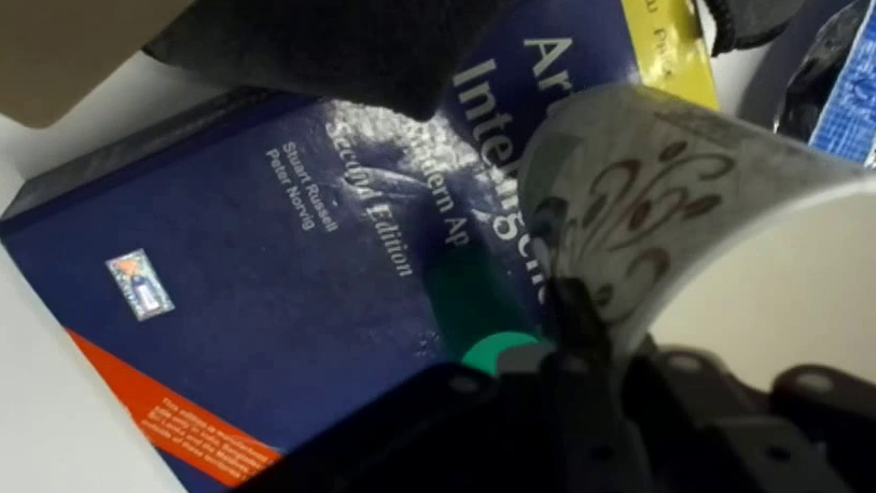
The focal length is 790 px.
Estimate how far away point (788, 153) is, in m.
0.149
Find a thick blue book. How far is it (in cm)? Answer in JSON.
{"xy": [225, 246], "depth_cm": 26.7}
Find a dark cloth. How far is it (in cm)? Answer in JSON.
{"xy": [349, 11], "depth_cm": 21.7}
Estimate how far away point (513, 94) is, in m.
0.263
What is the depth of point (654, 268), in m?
0.142
